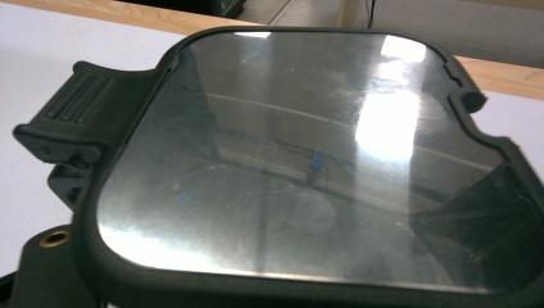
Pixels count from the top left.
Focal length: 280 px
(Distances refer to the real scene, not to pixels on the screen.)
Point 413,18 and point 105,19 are 1.76 m apart.
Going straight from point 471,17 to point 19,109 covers 2.06 m.
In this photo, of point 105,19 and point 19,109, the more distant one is point 105,19.
